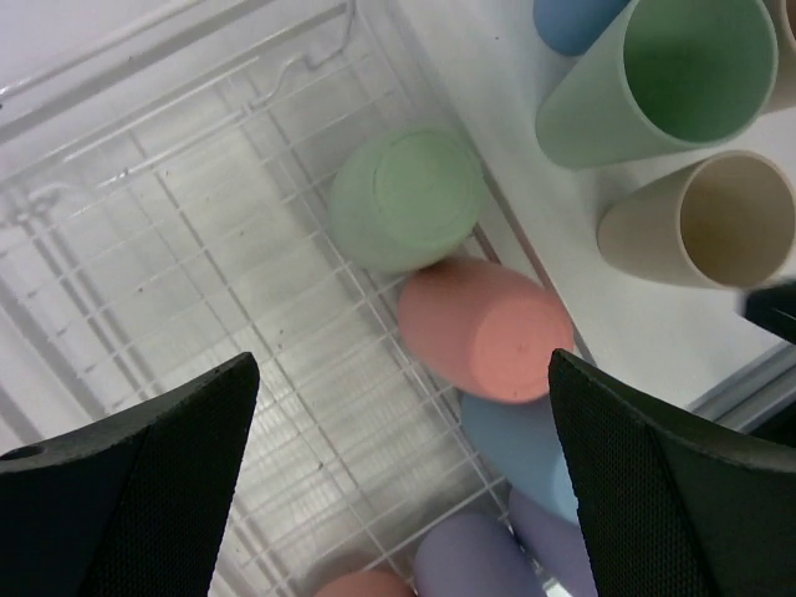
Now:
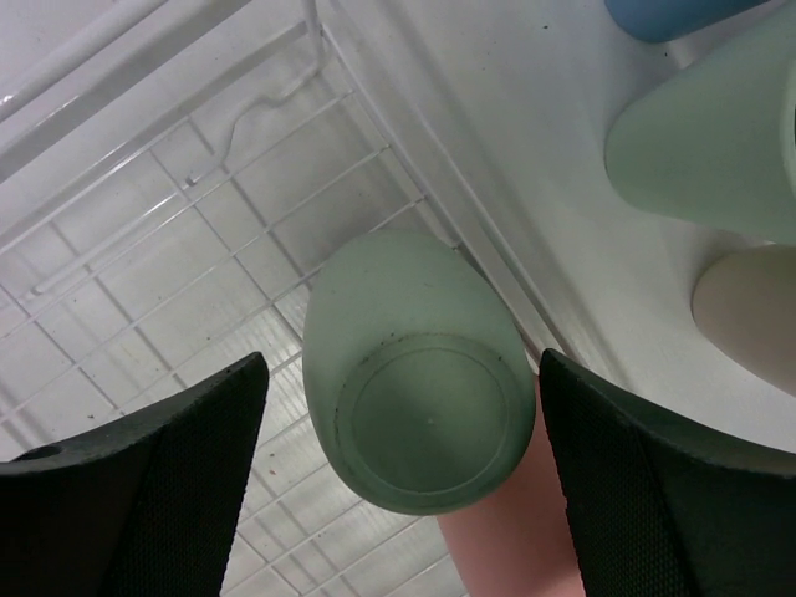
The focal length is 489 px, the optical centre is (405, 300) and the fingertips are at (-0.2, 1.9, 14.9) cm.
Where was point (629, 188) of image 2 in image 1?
[554, 149]
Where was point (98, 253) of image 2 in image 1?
[162, 157]
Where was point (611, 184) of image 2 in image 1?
[541, 150]
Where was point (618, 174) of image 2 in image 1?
[546, 142]
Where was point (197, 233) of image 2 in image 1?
[238, 147]
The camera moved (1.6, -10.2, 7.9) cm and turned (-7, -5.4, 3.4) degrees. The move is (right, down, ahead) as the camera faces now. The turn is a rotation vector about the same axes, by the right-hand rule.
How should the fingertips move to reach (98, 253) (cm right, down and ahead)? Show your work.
Same point in image 1: (162, 157)
Lens distortion: small
Corrected for the turn = (162, 157) rotated by (7, 5.4, -3.4) degrees = (199, 111)
Shift in y = 111 - 253 = -142 px
Pixels from centre = 111 - 300 = -189 px
Depth = (focal length * move down - pixels from centre * move ahead) / shift = (489 * (-10.2) - (-189) * 7.9) / (-142) = (-4987.8 - (-1493.1)) / (-142) = -3494.7 / (-142) = 24.6 cm
Right of the camera: about -15.6 cm
Down from the camera: about -2.4 cm
Offset = (right, down, depth) - fingertips = (-15.6, -2.4, 24.6) - (-0.2, 1.9, 14.9) = (-15.4, -4.3, 9.7) cm
Between the fingers? no
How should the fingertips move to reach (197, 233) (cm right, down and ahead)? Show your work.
Same point in image 1: (238, 147)
Lens distortion: small
Corrected for the turn = (238, 147) rotated by (7, 5.4, -3.4) degrees = (271, 93)
Shift in y = 93 - 233 = -140 px
Pixels from centre = 93 - 300 = -207 px
Depth = (focal length * move down - pixels from centre * move ahead) / shift = (489 * (-10.2) - (-207) * 7.9) / (-140) = (-4987.8 - (-1635.3)) / (-140) = -3352.5 / (-140) = 23.9 cm
Right of the camera = (x - centre x) * depth / focal length = (197 - 405) * 23.9 / 489 = -10.2 cm
Down from the camera = (y - centre y) * depth / focal length = (233 - 300) * 23.9 / 489 = -3.3 cm
Offset = (right, down, depth) - fingertips = (-10.2, -3.3, 23.9) - (-0.2, 1.9, 14.9) = (-10.0, -5.2, 9.0) cm
Between the fingers? no
